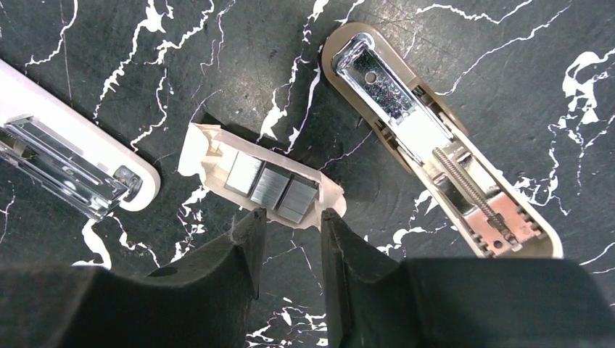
[request] how far from the stapler seen at (54, 145) are the gripper tips right now
Report lengths in inches. No need to be exact. Tell me briefly.
[reply] It's 4 inches.
